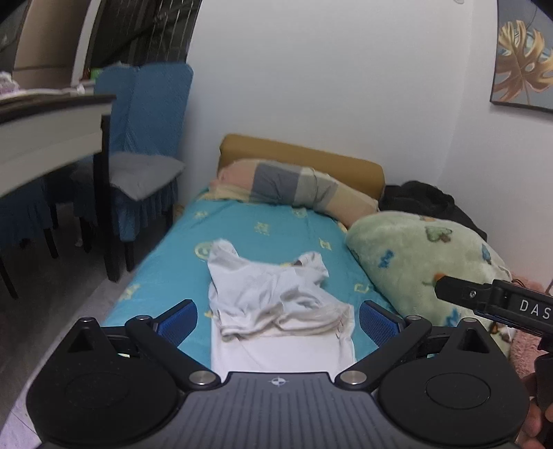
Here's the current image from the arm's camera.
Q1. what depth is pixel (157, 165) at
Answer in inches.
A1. The camera is 39.4 inches from pixel (157, 165).

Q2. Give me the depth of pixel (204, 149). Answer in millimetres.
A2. It's 1305 millimetres away.

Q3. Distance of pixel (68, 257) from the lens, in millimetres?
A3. Approximately 962 millimetres.

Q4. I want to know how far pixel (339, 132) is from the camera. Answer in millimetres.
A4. 1217 millimetres.

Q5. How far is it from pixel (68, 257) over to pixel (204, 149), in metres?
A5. Estimated: 0.930 metres.

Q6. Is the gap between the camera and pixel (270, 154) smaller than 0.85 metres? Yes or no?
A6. no

